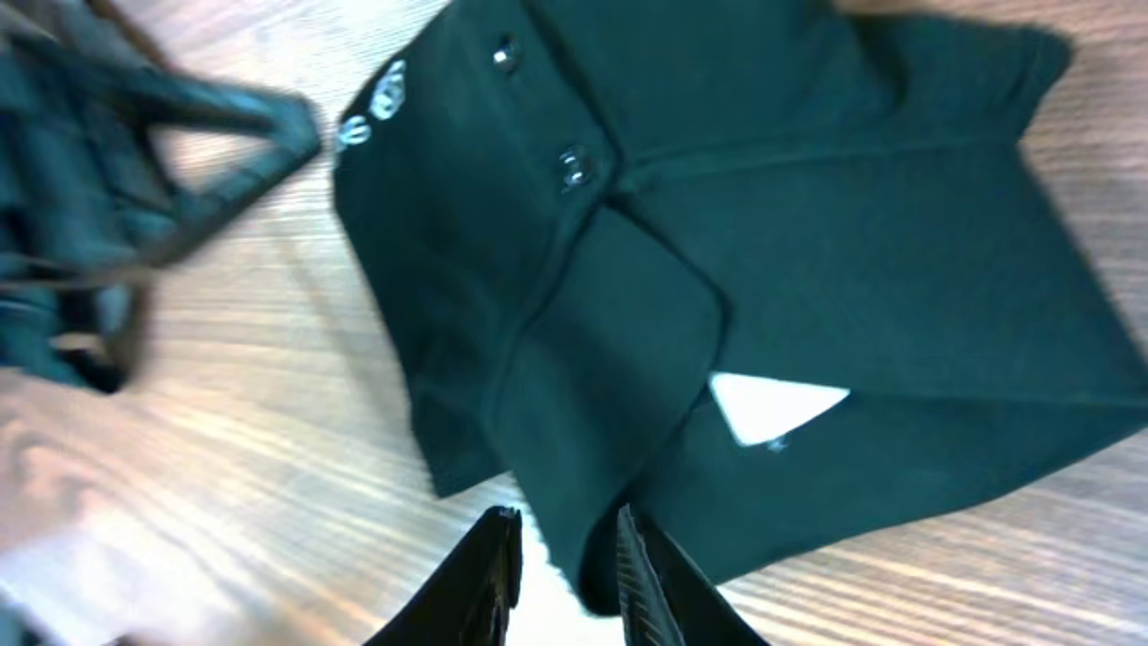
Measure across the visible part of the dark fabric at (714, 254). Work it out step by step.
Real span ≈ 21.0 cm
Edge pixels: (397, 346), (1024, 165)
Span in the image = √((1024 - 397)² + (346 - 165)²) = 653 px
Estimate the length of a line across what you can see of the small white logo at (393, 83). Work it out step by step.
Real span ≈ 2.2 cm
Edge pixels: (378, 116), (404, 63)
Span in the image = √((404 - 378)² + (116 - 63)²) = 59 px
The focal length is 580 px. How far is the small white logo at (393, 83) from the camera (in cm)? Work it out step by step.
Distance from the camera = focal length × real span / span in the image = 580 × 2.2 / 59 = 21.6 cm
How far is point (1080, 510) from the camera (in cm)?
15.6
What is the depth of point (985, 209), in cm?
13.6
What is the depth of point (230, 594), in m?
0.39
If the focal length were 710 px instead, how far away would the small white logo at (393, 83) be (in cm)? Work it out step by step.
Distance from the camera = focal length × real span / span in the image = 710 × 2.2 / 59 = 26.5 cm
